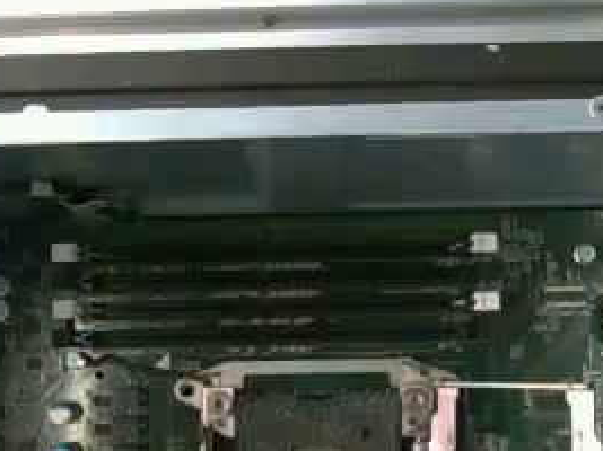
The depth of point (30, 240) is 33.1 cm.
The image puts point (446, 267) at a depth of 32.5 cm.
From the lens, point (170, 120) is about 18.4 cm away.
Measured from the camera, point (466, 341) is 32.4 cm away.
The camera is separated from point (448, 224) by 32.8 cm.
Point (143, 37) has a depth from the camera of 36.9 cm.
